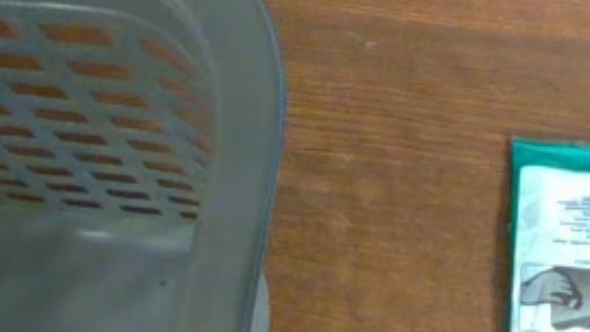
Input: Report the point-to-point distance between the spot at (57, 254) and the spot at (440, 112). Report lengths in inches.
Output: 10.1 inches.
Input: Could you estimate how far the spot at (219, 243) is from the camera (inches)?
Output: 6.3 inches.
Input: What's the distance to the spot at (57, 254) from the camera position (inches)?
Output: 17.4 inches.
Input: Let me check the distance from the spot at (245, 285) to the spot at (217, 199). Report lengths in inches.
Output: 0.8 inches.
Input: How much distance separates the camera from the spot at (245, 285) (inches)?
Output: 6.1 inches.
